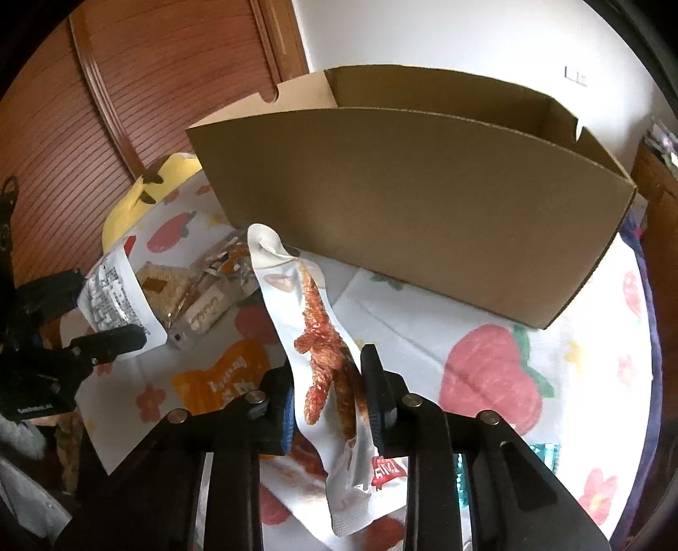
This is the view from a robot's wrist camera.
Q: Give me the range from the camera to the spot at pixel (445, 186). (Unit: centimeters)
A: 11.0cm from the camera.
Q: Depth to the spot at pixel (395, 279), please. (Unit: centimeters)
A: Depth: 19.1cm.
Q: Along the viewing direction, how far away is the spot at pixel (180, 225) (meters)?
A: The depth is 0.300m.
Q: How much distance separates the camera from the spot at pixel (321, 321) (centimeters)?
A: Approximately 11.5cm.
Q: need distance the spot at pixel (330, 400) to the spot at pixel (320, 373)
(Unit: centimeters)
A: Looks like 1.2cm.
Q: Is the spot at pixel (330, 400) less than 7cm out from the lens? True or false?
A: False
